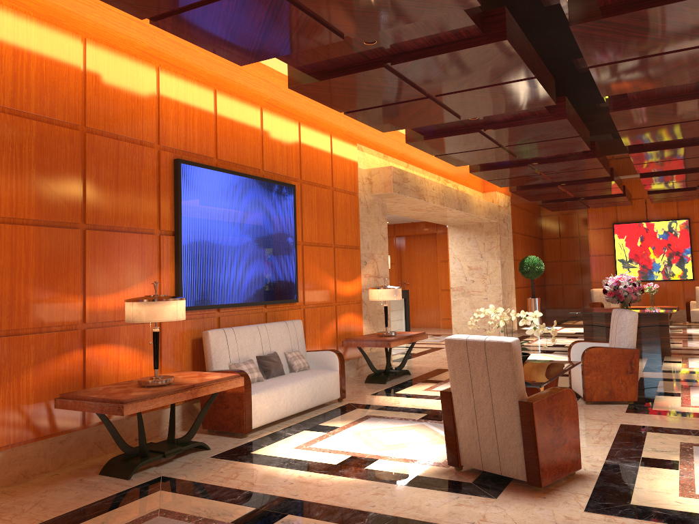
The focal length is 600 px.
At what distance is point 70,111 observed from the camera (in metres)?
4.83

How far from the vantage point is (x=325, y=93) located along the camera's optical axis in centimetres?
618

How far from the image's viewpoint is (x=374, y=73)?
221 inches

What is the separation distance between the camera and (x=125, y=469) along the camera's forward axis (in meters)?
4.36

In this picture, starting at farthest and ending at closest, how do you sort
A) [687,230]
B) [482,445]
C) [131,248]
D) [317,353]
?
1. [687,230]
2. [317,353]
3. [131,248]
4. [482,445]

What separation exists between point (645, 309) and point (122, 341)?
28.4 feet

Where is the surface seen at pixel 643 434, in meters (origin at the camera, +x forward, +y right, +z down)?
(5.09, 2.47, 1.65)

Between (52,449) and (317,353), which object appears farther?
(317,353)

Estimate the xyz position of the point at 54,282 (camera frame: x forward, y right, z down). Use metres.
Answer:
(4.62, -2.25, 0.34)

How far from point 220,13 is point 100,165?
1.70 m

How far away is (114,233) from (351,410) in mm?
3026

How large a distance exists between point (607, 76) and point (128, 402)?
17.0 feet

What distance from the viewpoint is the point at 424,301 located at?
17426mm

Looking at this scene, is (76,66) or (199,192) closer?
(76,66)

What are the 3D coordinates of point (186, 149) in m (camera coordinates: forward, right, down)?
(5.95, -1.61, -0.87)

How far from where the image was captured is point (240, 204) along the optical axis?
6.55m

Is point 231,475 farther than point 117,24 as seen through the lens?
No

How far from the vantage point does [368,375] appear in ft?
27.0

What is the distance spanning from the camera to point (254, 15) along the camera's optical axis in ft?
14.2

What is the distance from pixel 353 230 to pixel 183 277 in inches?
140

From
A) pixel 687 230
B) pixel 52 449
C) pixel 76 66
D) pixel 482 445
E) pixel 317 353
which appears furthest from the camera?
pixel 687 230

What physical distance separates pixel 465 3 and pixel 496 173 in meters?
7.20

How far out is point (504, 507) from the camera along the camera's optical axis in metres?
3.55
